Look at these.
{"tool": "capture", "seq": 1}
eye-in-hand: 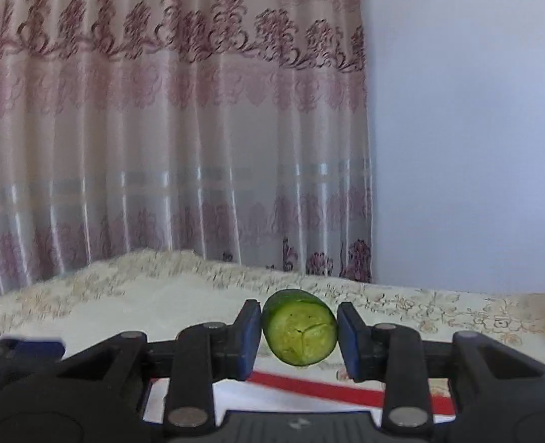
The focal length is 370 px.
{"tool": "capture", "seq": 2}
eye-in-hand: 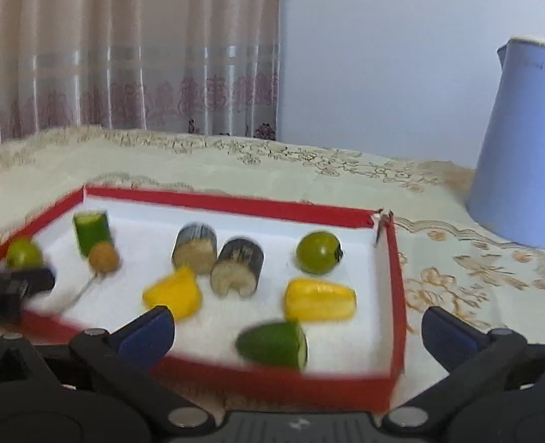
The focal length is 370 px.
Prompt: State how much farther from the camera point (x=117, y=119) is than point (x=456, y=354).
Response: 959 mm

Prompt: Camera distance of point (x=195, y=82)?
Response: 1180 mm

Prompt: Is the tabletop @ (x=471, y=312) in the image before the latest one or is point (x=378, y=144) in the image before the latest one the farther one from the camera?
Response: Point (x=378, y=144) in the image before the latest one

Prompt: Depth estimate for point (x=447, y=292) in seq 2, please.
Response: 279 mm

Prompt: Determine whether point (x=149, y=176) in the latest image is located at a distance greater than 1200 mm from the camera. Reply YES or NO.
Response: NO

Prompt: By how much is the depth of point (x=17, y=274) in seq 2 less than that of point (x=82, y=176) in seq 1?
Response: 697 mm

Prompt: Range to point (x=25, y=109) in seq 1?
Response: 769 mm

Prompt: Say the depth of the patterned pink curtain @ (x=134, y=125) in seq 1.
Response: 979 mm

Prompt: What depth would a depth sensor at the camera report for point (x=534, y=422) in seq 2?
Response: 45 mm

